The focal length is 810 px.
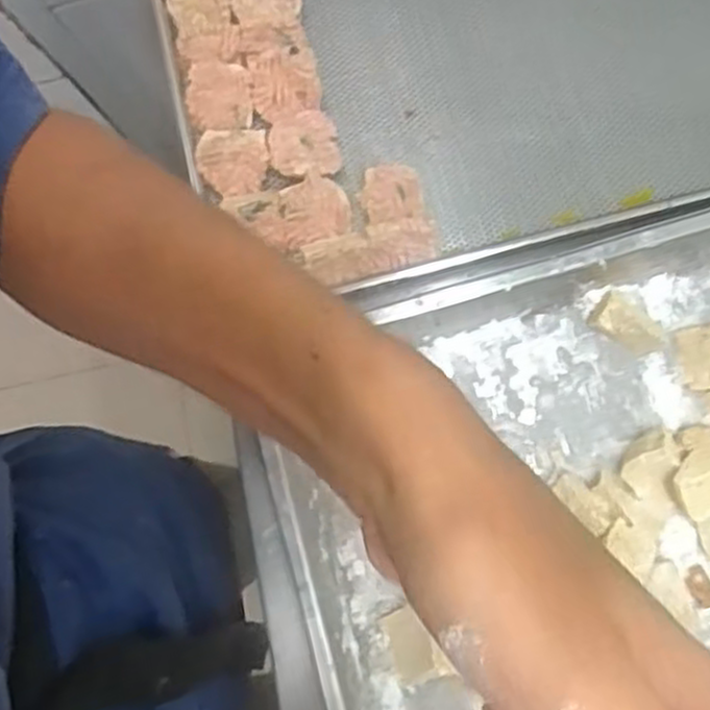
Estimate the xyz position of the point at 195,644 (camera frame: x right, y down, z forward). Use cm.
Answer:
(-8.6, 15.8, 47.6)

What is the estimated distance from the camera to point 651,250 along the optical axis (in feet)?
1.878

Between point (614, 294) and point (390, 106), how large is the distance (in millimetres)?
243

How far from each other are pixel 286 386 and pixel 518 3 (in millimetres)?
563

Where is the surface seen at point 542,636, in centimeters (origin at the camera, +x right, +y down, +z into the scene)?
(4.1, 6.1, 18.0)

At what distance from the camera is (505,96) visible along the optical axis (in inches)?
26.07

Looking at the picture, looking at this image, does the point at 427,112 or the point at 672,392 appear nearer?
the point at 672,392

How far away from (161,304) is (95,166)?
7.1 centimetres

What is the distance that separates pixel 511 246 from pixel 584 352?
0.323 ft

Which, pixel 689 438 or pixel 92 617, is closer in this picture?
pixel 92 617

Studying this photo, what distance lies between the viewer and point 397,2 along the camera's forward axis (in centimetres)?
68.8

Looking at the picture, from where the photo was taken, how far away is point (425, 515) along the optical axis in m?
0.199

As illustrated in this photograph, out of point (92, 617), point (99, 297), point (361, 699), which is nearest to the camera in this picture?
point (99, 297)

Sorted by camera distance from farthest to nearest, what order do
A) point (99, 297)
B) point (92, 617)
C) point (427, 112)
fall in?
point (427, 112) → point (92, 617) → point (99, 297)

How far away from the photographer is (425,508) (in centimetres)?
20.0

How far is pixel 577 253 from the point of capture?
1.834 feet

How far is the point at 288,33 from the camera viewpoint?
640 mm

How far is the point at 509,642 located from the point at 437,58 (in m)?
0.588

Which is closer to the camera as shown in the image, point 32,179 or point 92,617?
point 32,179

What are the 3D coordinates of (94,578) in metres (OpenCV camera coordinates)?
(-0.129, 0.110, 0.433)

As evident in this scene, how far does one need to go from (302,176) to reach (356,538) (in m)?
0.273

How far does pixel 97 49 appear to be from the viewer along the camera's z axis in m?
0.924

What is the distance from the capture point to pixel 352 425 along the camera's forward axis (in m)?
0.221
